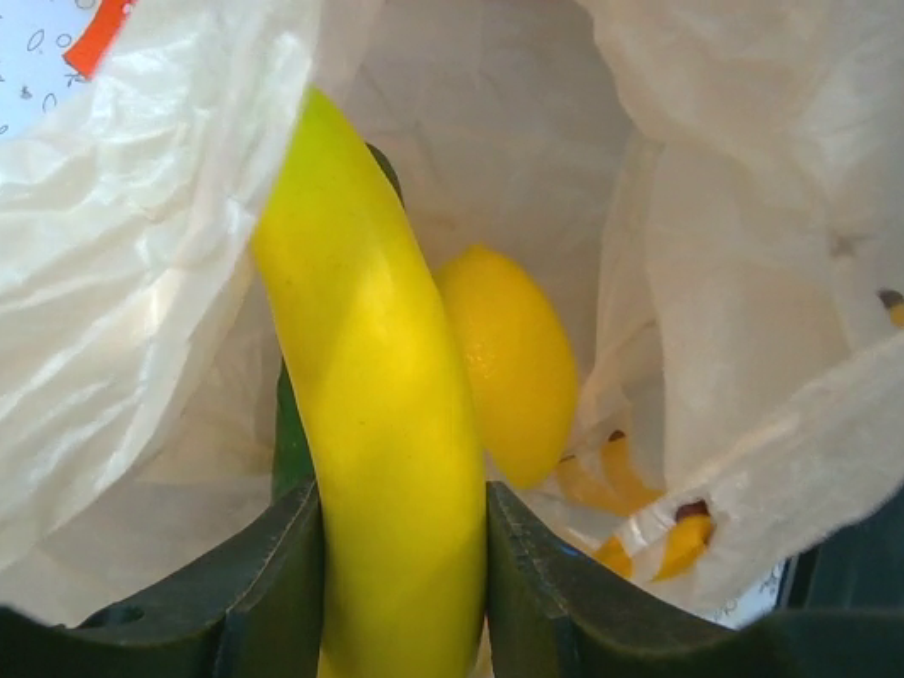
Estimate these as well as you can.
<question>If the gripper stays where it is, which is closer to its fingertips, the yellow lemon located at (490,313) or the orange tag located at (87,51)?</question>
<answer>yellow lemon</answer>
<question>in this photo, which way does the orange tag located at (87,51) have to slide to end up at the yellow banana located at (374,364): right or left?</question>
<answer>right</answer>
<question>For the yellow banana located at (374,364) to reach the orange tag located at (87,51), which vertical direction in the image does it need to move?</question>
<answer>up</answer>
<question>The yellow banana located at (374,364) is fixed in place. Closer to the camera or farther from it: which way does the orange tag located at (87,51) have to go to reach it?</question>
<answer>closer</answer>
